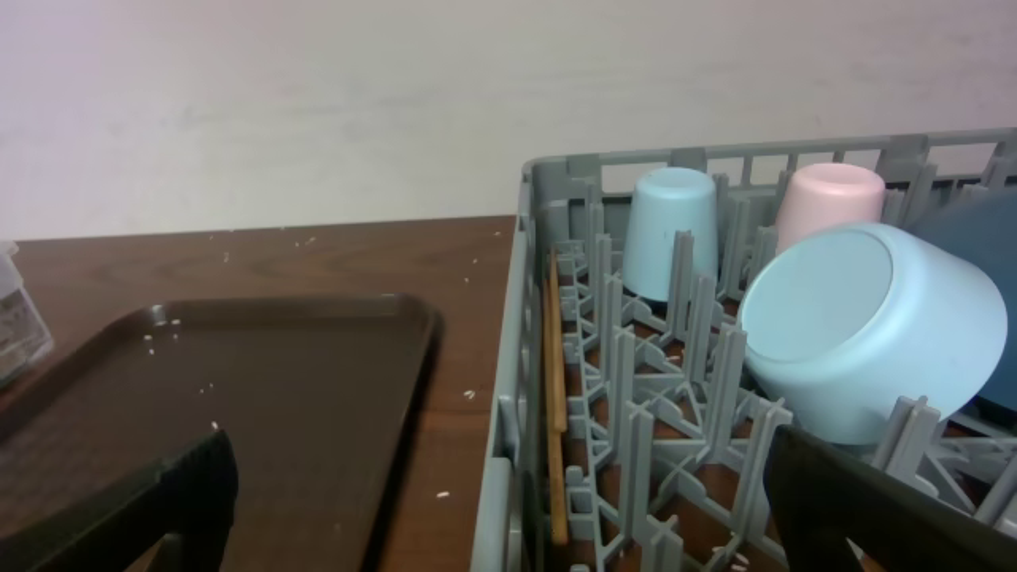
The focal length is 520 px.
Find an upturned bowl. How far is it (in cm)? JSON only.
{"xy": [868, 336], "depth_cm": 22.3}
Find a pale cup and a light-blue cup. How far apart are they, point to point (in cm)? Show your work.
Pale cup: pixel (831, 199), depth ≈ 33.1 cm
Light-blue cup: pixel (671, 231), depth ≈ 36.2 cm
Difference across the image ≈ 9.6 cm
Depth difference = 36.2 − 33.1 = 3.1 cm
Total distance = √(difference across the image² + depth difference²) = √(9.6² + 3.1²) = 10.1 cm
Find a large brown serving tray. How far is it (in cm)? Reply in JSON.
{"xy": [239, 398], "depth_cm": 37.1}
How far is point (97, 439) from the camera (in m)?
0.344
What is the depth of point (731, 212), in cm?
40.1
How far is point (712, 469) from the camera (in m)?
0.279
